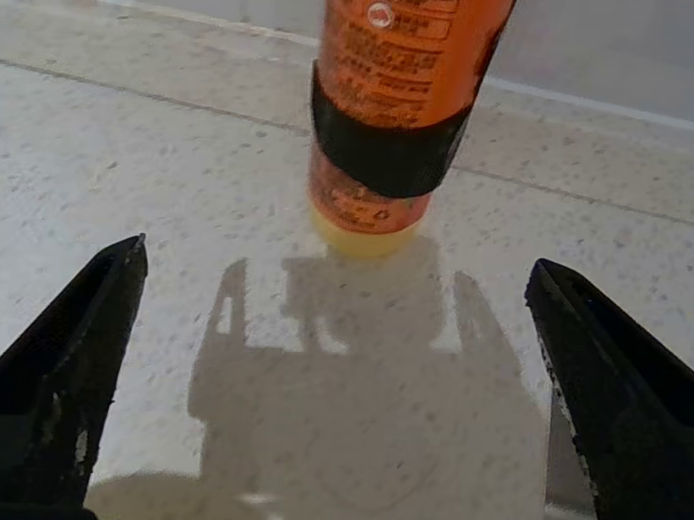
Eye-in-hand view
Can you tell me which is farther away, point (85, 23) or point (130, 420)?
point (85, 23)
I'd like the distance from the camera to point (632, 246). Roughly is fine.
approximately 26 cm
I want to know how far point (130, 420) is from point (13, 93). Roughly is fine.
approximately 20 cm
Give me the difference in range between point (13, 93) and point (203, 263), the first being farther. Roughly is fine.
approximately 4 cm
